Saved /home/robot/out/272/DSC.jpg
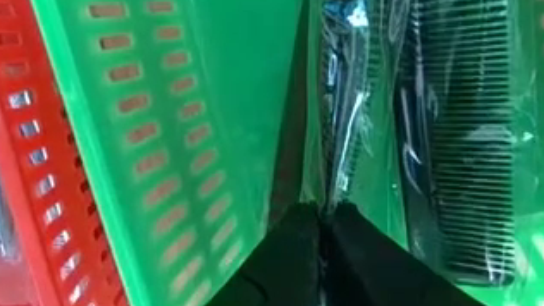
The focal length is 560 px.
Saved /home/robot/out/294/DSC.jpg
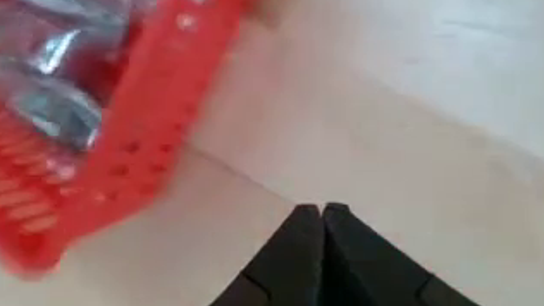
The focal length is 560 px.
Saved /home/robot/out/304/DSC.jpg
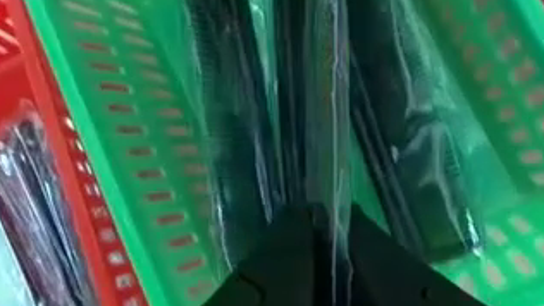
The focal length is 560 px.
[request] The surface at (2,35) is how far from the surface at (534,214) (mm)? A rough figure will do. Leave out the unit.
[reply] 187
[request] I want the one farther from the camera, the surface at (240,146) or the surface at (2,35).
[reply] surface at (2,35)
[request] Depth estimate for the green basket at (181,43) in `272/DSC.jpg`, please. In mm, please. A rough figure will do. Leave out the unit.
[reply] 150
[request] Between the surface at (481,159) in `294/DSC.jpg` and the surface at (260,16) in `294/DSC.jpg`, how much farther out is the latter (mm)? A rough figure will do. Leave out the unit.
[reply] 28
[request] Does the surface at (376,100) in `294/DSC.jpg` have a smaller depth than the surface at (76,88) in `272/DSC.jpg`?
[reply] no
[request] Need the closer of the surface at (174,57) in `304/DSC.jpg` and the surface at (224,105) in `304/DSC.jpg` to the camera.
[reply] surface at (224,105) in `304/DSC.jpg`
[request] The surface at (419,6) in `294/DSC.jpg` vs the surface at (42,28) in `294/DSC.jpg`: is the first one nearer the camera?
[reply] yes
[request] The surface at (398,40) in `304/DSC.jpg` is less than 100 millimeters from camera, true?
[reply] no
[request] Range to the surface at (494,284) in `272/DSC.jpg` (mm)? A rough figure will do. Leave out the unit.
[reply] 138
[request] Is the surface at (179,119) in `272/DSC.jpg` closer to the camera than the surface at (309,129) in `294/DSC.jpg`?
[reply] yes
